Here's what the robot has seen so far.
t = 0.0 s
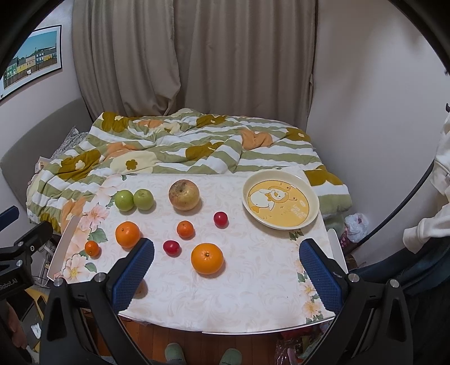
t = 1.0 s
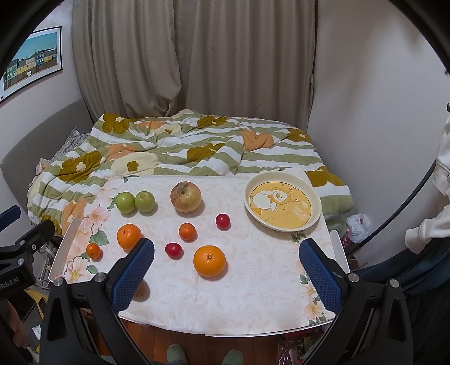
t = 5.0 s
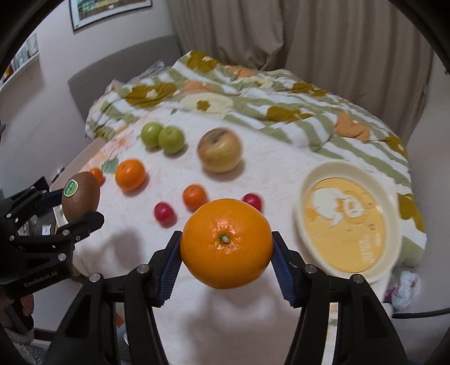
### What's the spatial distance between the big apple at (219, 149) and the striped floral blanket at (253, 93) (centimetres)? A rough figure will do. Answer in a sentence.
The actual distance between the big apple at (219, 149) and the striped floral blanket at (253, 93) is close to 74 cm.

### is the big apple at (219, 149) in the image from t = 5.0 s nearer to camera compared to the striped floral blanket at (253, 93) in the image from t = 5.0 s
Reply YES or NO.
YES

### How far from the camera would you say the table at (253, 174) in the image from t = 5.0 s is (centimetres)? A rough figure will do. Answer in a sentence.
The distance between the camera and the table at (253, 174) in the image from t = 5.0 s comes out to 28 cm.

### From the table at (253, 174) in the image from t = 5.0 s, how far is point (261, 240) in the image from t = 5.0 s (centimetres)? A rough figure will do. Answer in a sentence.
The distance of the table at (253, 174) in the image from t = 5.0 s from point (261, 240) in the image from t = 5.0 s is about 20 cm.

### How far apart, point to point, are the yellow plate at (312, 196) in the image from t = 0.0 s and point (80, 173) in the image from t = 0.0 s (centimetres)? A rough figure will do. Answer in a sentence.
The distance of the yellow plate at (312, 196) in the image from t = 0.0 s from point (80, 173) in the image from t = 0.0 s is about 119 cm.

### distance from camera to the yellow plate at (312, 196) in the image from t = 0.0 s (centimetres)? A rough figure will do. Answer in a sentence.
The camera sees the yellow plate at (312, 196) in the image from t = 0.0 s at a depth of 41 cm.

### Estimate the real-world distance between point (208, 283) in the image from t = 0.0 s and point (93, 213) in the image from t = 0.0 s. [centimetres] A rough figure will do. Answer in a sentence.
Point (93, 213) in the image from t = 0.0 s lies at a distance from point (208, 283) in the image from t = 0.0 s of about 38 cm.

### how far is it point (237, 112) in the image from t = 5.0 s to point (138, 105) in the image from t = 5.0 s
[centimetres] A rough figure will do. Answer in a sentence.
The distance separating point (237, 112) in the image from t = 5.0 s and point (138, 105) in the image from t = 5.0 s is roughly 62 cm.

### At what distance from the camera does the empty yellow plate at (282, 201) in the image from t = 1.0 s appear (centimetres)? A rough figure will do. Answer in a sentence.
The distance between the lens and the empty yellow plate at (282, 201) in the image from t = 1.0 s is 43 cm.

